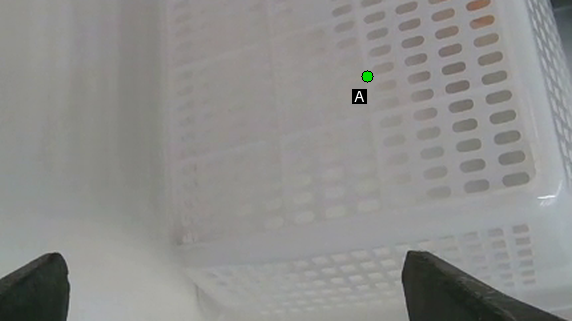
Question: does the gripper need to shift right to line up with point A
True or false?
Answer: true

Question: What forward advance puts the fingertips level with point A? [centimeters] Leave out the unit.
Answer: 13.6

